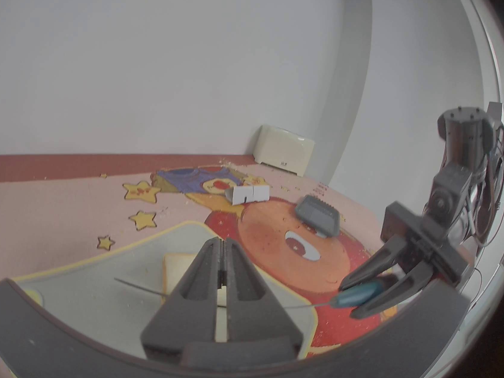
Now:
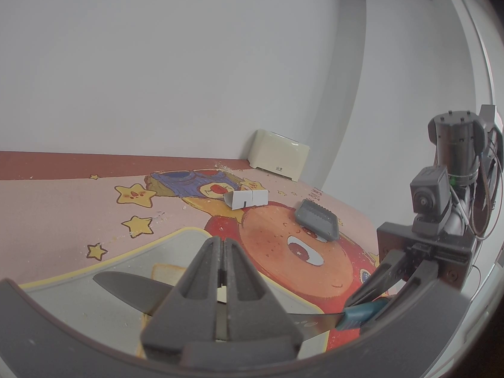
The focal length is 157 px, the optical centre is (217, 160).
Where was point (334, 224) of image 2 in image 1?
[336, 220]
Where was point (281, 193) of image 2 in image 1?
[284, 188]
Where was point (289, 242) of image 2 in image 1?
[287, 237]
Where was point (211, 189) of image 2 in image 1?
[213, 185]
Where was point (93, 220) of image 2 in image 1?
[102, 215]
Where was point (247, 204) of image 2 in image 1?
[247, 200]
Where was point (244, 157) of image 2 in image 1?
[249, 152]
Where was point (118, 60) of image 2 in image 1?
[121, 64]
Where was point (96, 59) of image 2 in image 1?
[100, 64]
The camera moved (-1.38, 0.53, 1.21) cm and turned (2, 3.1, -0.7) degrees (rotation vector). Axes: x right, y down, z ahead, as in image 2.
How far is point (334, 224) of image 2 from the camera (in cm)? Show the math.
Match in image 1: (336, 220)
Lens distortion: too large to triangulate
Depth ≈ 29.9 cm
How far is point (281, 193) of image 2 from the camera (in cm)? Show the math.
Match in image 1: (284, 188)
Lens distortion: small
With the camera's turn undone = (284, 188) rotated by (-2, -3.1, 0.7) degrees = (274, 194)
Parallax in x = 274 - 281 = -7 px, too small to triangulate
Depth ≈ 43.2 cm
